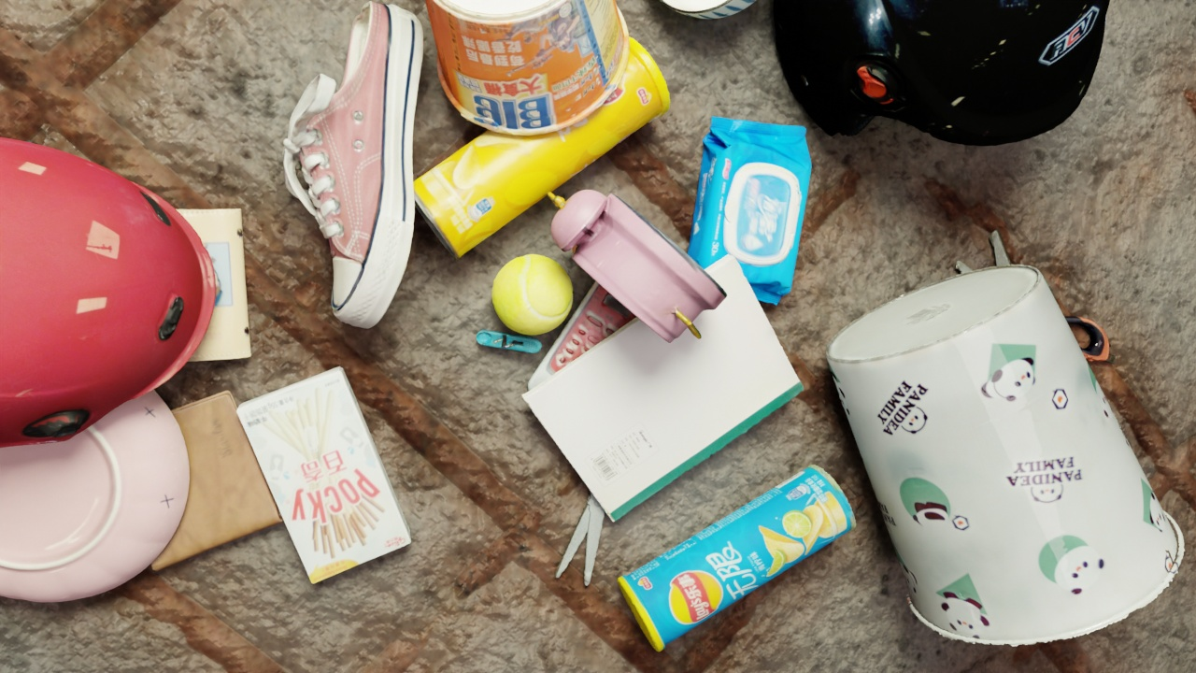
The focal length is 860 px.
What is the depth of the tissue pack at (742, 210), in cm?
74.0
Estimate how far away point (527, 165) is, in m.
0.641
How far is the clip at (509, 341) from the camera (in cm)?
71.6
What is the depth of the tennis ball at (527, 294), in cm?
69.4
